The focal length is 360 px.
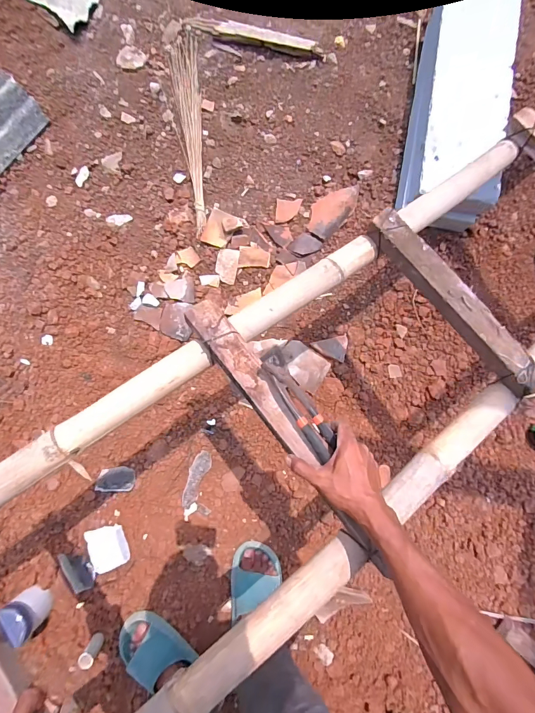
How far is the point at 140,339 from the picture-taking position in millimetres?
970

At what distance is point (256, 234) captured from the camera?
1032 millimetres

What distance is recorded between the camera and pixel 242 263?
101.8 centimetres

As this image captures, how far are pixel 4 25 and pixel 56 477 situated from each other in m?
1.234

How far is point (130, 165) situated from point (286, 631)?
3.697 ft

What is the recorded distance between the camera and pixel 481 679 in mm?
315

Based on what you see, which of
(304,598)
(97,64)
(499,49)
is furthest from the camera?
(97,64)

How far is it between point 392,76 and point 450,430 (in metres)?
1.060

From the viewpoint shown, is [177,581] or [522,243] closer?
[177,581]

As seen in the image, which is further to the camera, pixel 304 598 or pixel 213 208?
pixel 213 208

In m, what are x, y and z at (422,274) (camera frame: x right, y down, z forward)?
(0.271, -0.143, 0.638)

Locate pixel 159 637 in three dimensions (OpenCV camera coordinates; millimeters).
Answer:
(-263, 684, 888)

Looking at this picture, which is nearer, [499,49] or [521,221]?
[499,49]

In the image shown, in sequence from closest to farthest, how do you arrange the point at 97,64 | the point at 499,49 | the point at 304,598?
1. the point at 304,598
2. the point at 499,49
3. the point at 97,64

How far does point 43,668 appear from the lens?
90.2 centimetres

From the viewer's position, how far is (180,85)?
1025mm

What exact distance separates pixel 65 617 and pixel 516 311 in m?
1.453

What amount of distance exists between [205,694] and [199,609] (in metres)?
0.528

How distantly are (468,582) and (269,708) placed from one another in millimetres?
653

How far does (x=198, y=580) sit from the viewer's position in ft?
3.077

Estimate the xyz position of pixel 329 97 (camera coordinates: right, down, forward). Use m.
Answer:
(0.181, -0.750, 1.057)

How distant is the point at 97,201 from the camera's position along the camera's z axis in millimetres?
1006

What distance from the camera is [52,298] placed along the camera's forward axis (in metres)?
0.965
